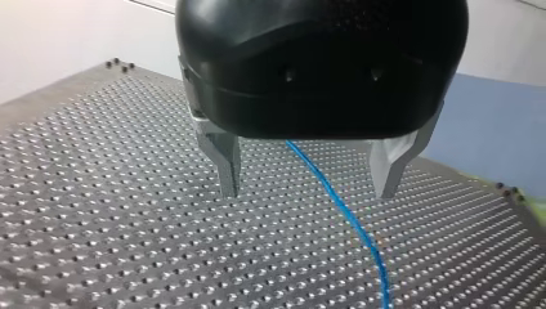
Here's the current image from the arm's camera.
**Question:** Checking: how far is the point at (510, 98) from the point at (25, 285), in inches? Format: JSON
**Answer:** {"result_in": 47}

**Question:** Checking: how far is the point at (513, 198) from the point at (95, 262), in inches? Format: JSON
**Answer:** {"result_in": 28}

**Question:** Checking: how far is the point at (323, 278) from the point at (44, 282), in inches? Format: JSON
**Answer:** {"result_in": 10}

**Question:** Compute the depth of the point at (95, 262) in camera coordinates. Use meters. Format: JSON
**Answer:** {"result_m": 0.33}

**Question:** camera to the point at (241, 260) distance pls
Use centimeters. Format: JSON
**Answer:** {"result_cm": 38}

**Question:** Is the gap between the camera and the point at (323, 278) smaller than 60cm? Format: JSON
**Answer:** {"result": true}

